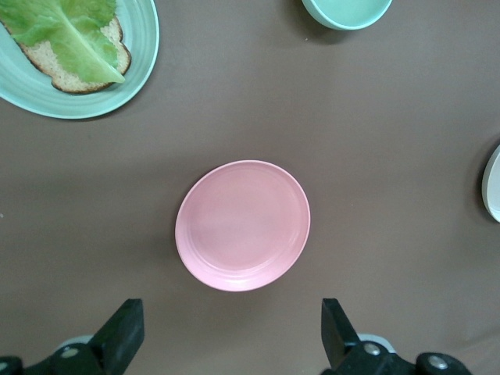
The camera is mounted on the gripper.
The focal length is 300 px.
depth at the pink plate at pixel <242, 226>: 17.8 inches
